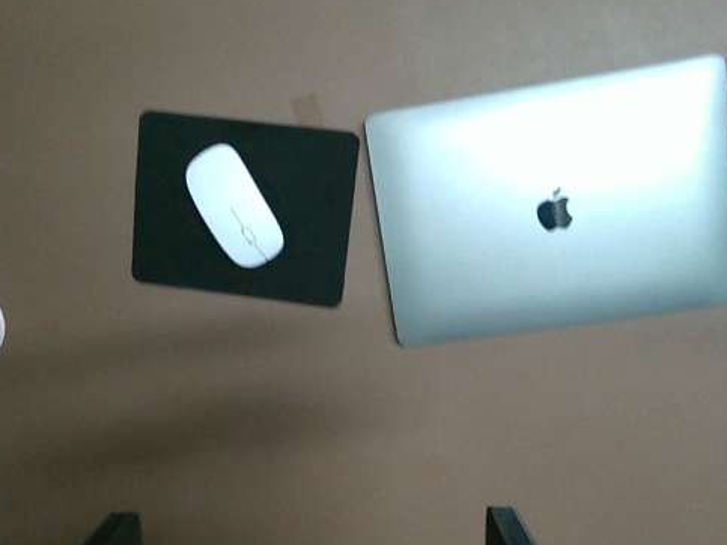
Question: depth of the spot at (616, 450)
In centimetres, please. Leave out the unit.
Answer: 54.4

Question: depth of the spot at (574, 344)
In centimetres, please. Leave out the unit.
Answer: 53.5

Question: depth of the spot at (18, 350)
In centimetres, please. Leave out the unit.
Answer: 58.1

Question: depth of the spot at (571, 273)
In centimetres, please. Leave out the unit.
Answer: 52.0

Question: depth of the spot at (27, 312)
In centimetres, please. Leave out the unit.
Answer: 57.5

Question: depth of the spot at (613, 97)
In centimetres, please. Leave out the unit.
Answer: 50.1

